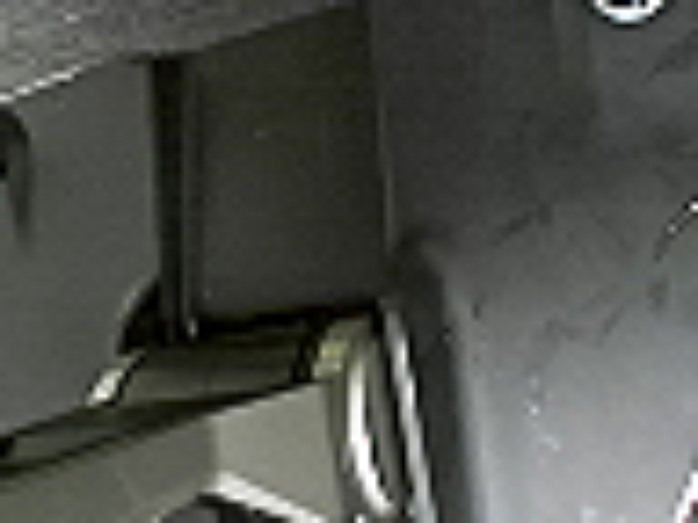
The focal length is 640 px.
farther-by pixel (221, 221) vs pixel (578, 207)	6 in
pixel (410, 286) depth (from camera)	15 in
pixel (636, 453) distance to camera	14 in
pixel (636, 453) to pixel (410, 286) dist	6 in
depth of pixel (309, 236)	19 in
